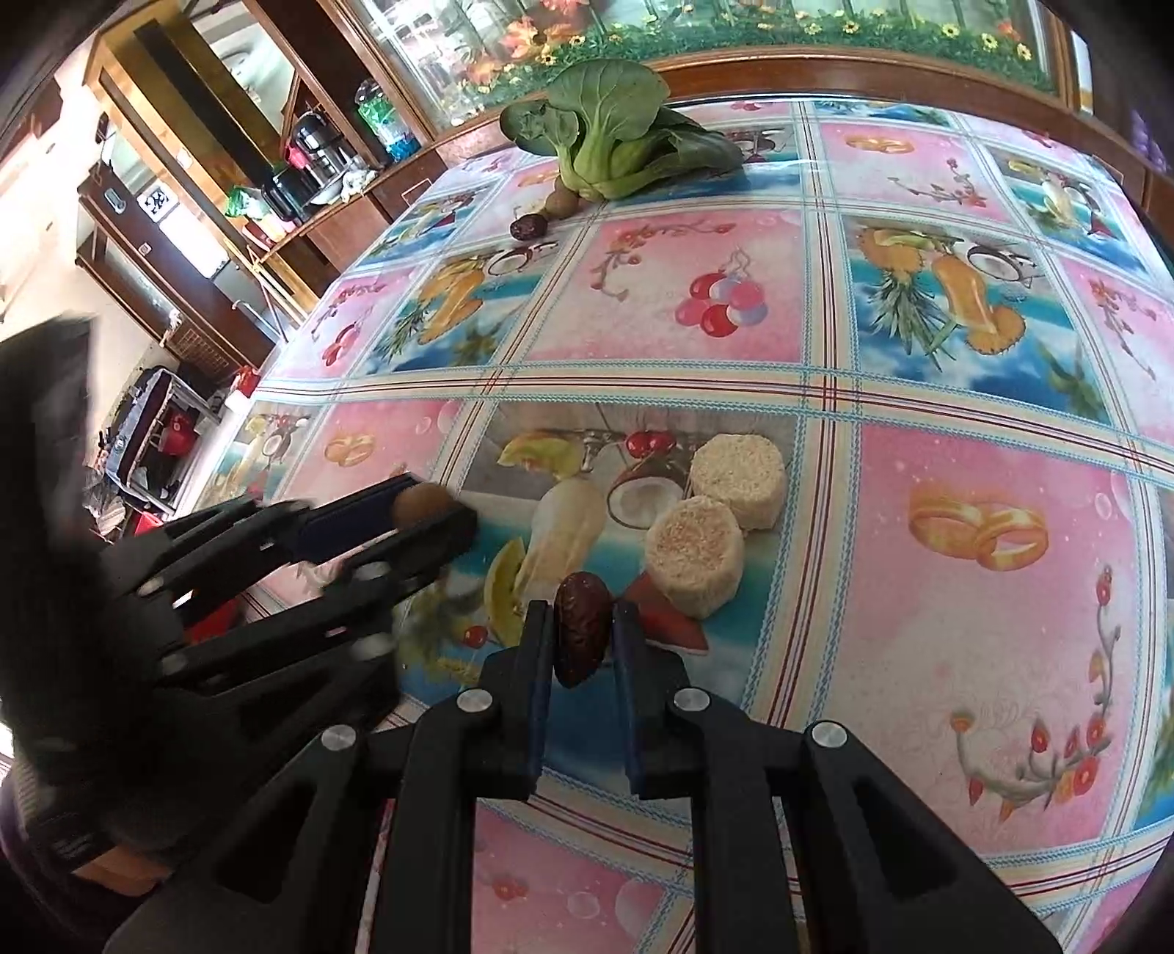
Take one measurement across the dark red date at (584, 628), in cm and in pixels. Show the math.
Actual size ~ 2.9 cm
Opposite edges: (584, 572), (584, 681)
Apparent size = 681 - 572 = 109 px
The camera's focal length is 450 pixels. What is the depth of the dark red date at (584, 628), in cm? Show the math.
Depth = focal length * actual size / apparent size = 450 * 2.9 / 109 = 12.0 cm
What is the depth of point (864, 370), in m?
0.129
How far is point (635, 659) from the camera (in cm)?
9.0
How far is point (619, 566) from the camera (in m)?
0.133
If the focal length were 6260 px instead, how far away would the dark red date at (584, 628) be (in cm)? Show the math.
Depth = focal length * actual size / apparent size = 6260 * 2.9 / 109 = 166.6 cm
